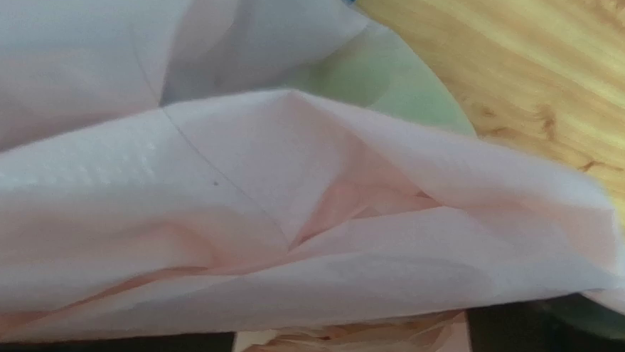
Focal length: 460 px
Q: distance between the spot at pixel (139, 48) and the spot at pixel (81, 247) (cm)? Around 8.6 cm.
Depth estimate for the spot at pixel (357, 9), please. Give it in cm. 17.1 cm from the camera.
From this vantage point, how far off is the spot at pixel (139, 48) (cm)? Around 15.1 cm.
